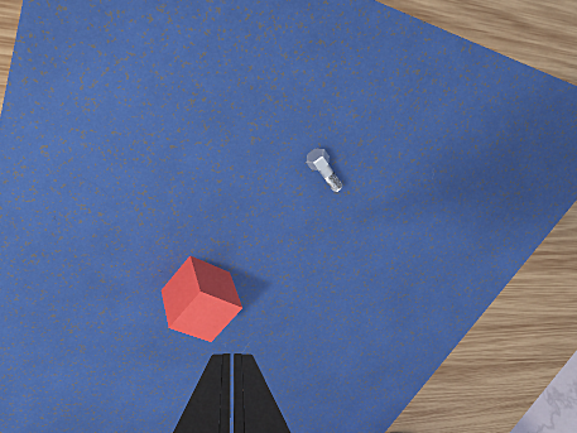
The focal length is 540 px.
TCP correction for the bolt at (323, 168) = right by 45 mm / up by 44 mm
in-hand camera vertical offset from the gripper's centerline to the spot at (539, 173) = up by 35 mm
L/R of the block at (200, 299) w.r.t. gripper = left
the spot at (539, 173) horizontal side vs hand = right
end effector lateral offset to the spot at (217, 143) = left by 7 mm
